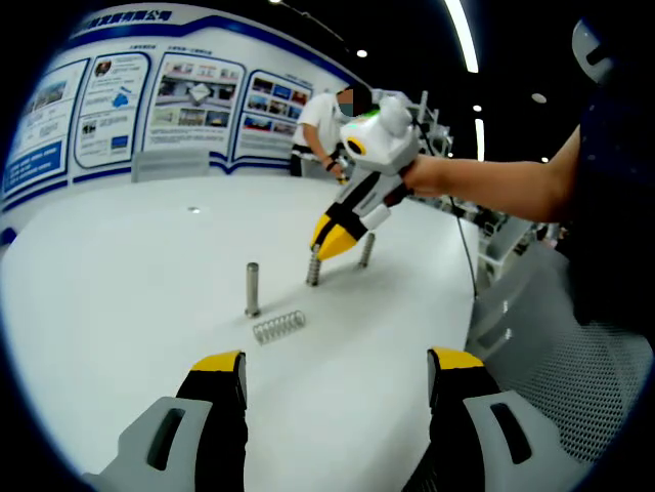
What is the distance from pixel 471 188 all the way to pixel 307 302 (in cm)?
25.9

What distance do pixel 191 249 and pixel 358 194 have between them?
27.0 centimetres

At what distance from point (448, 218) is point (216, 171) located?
2.25 meters

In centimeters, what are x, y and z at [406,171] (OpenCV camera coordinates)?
(8.7, -9.4, 23.2)

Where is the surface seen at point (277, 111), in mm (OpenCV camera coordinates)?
(-657, -1698, 2164)

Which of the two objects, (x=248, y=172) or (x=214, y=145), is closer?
(x=214, y=145)

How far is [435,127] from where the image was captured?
6.853 ft

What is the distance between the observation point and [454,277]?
0.42 meters

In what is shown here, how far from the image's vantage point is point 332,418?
0.13 metres

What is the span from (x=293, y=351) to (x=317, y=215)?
46.7cm

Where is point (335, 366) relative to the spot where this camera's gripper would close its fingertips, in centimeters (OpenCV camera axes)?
(-0.1, 4.5, 6.1)

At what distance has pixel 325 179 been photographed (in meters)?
1.56

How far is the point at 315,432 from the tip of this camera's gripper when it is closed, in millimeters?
71

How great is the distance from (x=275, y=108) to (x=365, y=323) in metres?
2.71

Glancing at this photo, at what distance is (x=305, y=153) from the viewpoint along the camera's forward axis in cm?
147.3

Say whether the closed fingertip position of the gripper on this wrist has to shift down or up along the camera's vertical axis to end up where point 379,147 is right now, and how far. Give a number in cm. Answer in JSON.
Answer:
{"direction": "up", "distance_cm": 16.8}

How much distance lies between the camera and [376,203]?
9.08 inches

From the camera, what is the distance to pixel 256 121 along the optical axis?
2.05 m

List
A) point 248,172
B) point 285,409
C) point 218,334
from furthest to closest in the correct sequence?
point 248,172 → point 218,334 → point 285,409

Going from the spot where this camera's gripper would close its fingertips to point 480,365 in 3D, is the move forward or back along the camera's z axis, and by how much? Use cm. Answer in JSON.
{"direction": "back", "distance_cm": 3.9}

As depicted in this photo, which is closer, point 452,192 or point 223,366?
point 223,366

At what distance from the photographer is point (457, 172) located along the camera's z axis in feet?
0.77

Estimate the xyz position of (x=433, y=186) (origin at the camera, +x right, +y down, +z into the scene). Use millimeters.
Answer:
(129, -84, 246)

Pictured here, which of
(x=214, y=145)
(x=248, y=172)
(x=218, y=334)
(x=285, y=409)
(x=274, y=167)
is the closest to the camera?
(x=285, y=409)

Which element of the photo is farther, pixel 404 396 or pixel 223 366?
pixel 404 396

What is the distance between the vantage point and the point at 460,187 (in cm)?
24.3

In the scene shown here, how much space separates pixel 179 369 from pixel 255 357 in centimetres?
7.1
